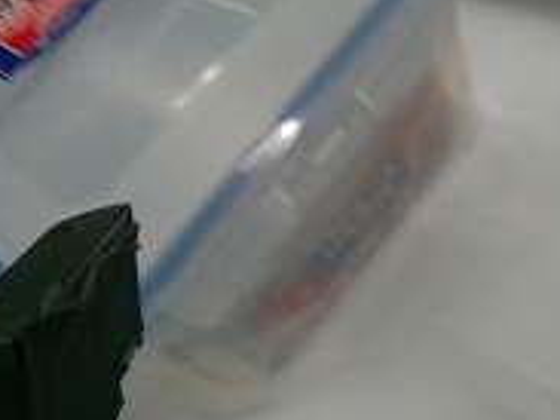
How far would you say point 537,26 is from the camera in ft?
0.647

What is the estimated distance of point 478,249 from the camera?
17.4 cm

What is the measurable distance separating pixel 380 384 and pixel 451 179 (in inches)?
2.38

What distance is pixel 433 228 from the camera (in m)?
0.182

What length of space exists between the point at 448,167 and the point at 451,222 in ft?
0.058

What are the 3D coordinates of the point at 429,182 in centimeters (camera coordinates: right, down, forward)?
(4.3, -0.8, 18.8)

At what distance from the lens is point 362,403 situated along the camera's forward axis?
0.169m

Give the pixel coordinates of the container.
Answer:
(175, 72)

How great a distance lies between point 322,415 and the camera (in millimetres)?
172

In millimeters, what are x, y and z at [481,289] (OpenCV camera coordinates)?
(52, 21, 169)

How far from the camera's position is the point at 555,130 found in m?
0.179

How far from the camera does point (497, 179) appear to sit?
7.08 inches

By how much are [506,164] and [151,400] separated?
0.122 metres

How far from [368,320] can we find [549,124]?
7.4 centimetres

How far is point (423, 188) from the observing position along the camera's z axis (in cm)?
18.8
